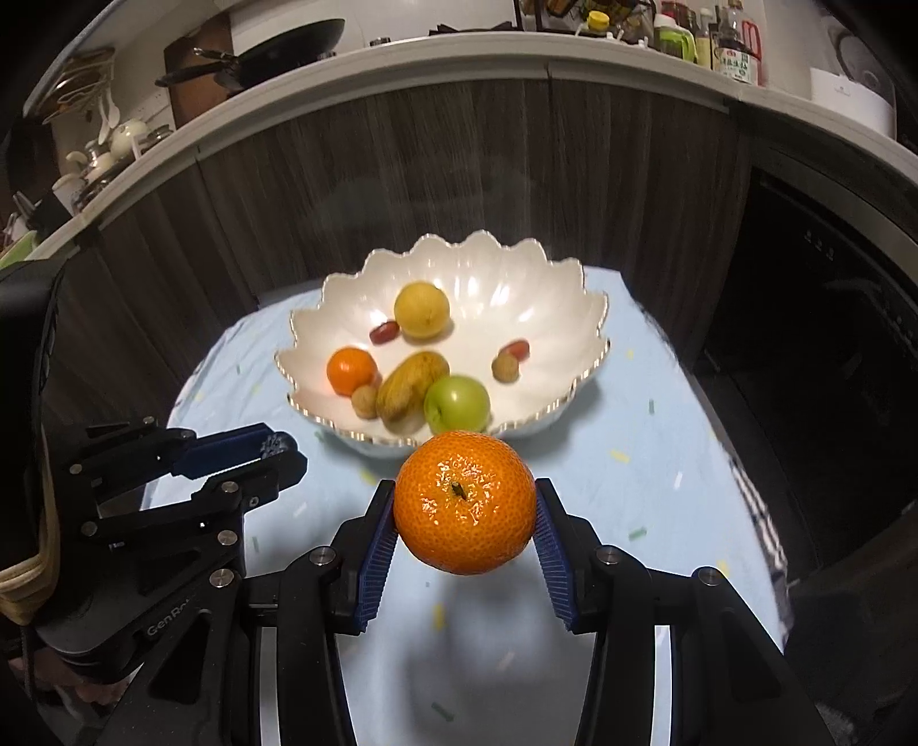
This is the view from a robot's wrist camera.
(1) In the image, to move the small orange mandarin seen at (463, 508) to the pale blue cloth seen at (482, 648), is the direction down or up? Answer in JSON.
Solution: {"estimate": "down"}
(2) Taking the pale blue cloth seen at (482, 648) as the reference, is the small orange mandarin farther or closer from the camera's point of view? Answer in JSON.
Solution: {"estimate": "closer"}
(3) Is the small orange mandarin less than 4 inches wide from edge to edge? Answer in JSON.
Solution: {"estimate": true}
